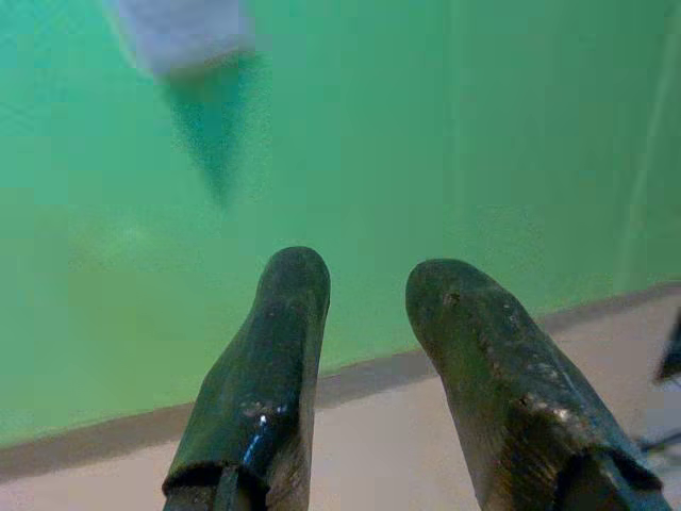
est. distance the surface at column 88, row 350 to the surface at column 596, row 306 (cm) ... 32.2
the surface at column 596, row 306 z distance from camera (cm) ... 29.7
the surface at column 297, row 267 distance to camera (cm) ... 8.6
